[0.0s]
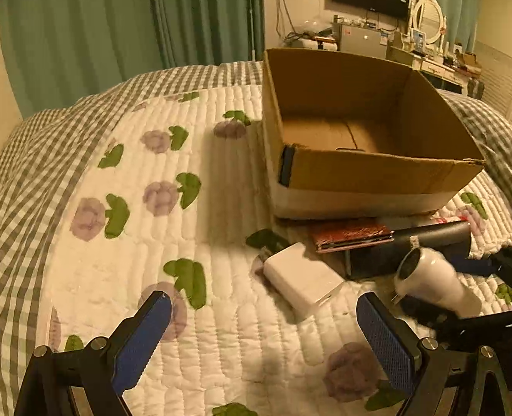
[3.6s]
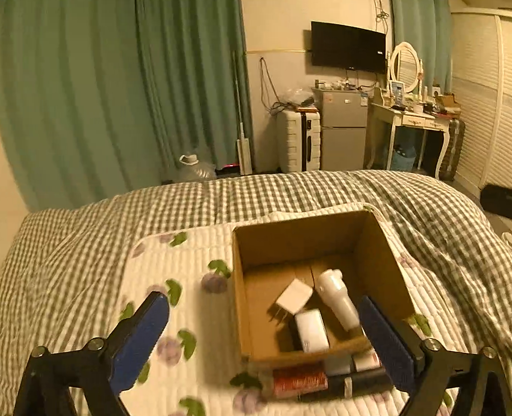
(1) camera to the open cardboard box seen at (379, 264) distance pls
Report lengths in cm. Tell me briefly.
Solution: 31.7 centimeters.
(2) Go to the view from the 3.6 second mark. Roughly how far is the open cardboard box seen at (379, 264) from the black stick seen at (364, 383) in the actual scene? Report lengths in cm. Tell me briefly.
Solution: Around 17.9 centimeters.
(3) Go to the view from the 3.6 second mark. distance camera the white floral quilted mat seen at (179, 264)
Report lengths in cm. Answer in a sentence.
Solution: Its depth is about 41.8 centimeters.
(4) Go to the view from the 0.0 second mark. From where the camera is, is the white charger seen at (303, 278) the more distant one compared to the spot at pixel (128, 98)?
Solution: No
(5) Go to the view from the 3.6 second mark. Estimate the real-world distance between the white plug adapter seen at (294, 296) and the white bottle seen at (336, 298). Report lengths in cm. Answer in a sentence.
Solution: It comes to 6.7 centimeters.
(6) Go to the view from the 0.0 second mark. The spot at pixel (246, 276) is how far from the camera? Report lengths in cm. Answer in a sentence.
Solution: The camera is 18.4 centimeters from the spot at pixel (246, 276).
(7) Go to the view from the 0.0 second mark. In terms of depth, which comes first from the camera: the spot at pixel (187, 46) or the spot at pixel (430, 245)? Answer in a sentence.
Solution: The spot at pixel (430, 245) is nearer.
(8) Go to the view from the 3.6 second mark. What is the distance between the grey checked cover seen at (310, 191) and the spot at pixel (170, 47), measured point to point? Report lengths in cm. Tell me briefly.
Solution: 202.7 centimeters or so.
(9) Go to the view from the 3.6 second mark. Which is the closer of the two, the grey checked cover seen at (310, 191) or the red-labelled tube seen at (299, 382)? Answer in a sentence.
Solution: The closer one is the red-labelled tube.
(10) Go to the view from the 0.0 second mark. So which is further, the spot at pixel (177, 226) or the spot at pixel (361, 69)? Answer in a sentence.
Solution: I think the spot at pixel (361, 69).
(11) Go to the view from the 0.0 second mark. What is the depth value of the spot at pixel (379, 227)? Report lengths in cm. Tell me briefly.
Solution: Depth: 18.6 centimeters.
